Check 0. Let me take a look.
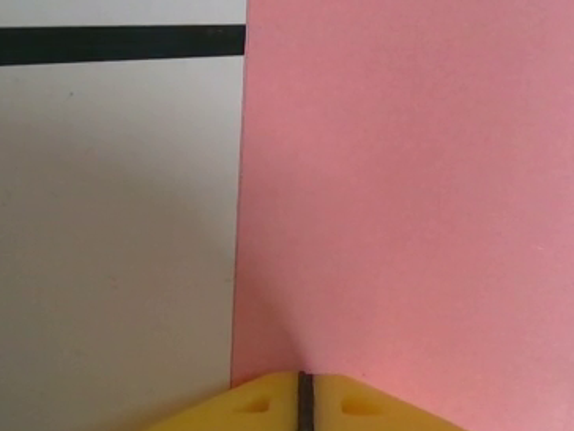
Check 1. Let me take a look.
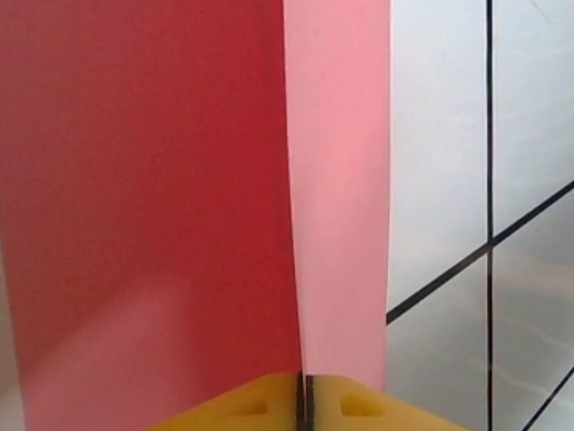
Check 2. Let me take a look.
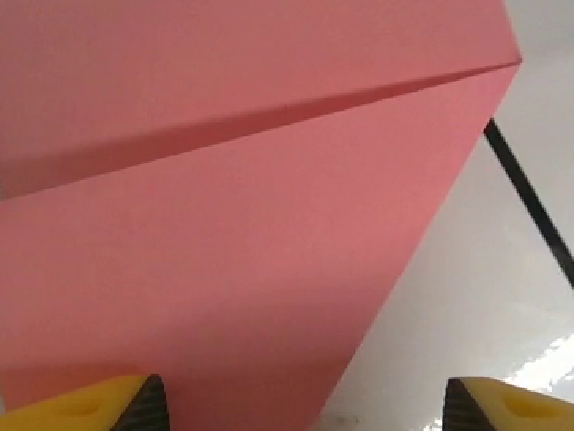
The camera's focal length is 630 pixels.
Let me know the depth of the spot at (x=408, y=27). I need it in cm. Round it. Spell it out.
twelve centimetres

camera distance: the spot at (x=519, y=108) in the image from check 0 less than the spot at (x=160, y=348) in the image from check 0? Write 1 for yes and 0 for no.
0

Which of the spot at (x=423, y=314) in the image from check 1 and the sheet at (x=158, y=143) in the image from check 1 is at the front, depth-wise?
the sheet at (x=158, y=143) in the image from check 1

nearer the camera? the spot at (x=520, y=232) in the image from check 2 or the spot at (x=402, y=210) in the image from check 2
the spot at (x=402, y=210) in the image from check 2

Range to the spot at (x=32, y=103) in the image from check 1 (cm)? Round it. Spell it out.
ten centimetres

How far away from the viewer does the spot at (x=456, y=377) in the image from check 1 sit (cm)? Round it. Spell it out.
twenty-two centimetres

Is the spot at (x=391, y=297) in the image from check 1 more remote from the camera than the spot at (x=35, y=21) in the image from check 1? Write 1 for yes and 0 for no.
1

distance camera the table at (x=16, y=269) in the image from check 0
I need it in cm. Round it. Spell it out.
seven centimetres

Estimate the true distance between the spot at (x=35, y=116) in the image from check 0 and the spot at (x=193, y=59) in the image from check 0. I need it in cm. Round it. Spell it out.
two centimetres

